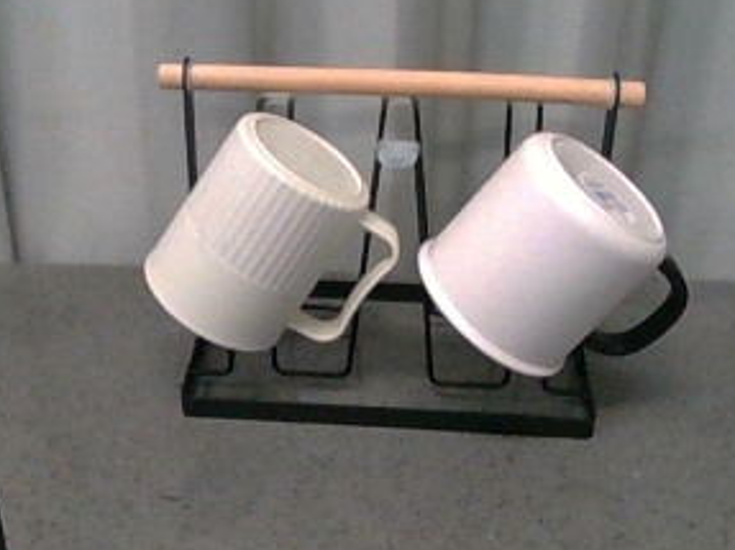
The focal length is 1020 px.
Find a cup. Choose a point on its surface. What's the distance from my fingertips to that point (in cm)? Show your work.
Where the fingertips would meet: pixel (399, 514), depth ≈ 10.0 cm
Cup: pixel (234, 267), depth ≈ 49.0 cm
Forward = object depth − fingertip depth = 49.0 − 10.0 = 39.0 cm
Right of the fingertips ≈ -4.9 cm
Down from the fingertips ≈ -3.1 cm
Straight-line distance = √(forward² + right² + down²) = √(39.0² + (-4.9)² + (-3.1)²) = 39.4 cm
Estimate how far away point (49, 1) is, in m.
0.622
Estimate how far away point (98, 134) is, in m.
0.663
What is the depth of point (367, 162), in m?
0.574
